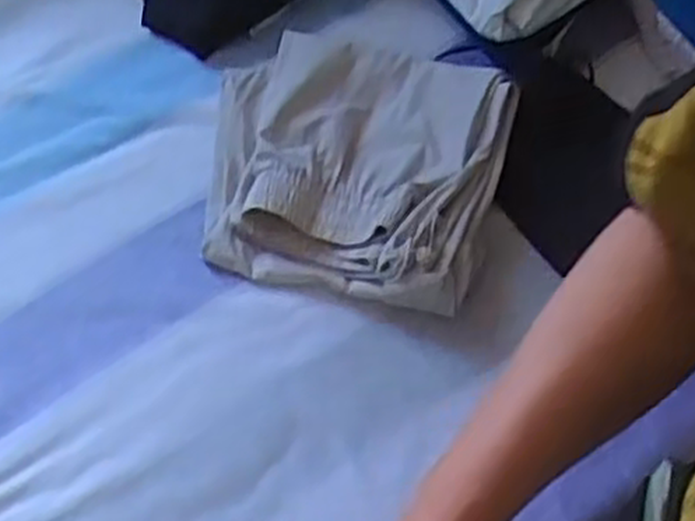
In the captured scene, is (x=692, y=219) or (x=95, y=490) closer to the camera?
(x=692, y=219)

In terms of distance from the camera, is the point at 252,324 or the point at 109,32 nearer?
the point at 252,324

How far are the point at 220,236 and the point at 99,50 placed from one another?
25.0 centimetres

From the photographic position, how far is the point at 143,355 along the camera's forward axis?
903 millimetres

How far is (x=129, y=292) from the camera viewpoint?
0.924 m

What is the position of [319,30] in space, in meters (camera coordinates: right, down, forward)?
(-0.028, -0.233, 0.965)

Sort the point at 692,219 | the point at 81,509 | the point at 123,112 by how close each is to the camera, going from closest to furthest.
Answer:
1. the point at 692,219
2. the point at 81,509
3. the point at 123,112

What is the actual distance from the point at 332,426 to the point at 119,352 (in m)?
0.210

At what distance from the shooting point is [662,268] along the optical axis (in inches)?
16.92

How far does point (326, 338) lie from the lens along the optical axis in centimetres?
88.4

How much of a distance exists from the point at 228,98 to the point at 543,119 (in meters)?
0.315

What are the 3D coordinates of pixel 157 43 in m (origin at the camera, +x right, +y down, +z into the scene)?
(-0.198, -0.226, 1.004)

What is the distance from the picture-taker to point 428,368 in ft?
2.907

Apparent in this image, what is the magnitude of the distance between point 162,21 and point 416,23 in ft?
0.878

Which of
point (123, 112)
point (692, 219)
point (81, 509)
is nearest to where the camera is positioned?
point (692, 219)

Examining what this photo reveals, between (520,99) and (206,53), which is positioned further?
(206,53)

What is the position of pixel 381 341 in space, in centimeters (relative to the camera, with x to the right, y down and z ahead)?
(3.1, 7.4, 88.4)

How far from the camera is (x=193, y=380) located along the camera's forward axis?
0.889 m

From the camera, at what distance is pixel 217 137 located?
3.151ft

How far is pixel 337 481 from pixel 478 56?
42.6 centimetres

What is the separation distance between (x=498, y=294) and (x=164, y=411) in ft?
1.066

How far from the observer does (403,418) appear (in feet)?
2.873

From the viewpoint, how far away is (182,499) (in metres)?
0.859
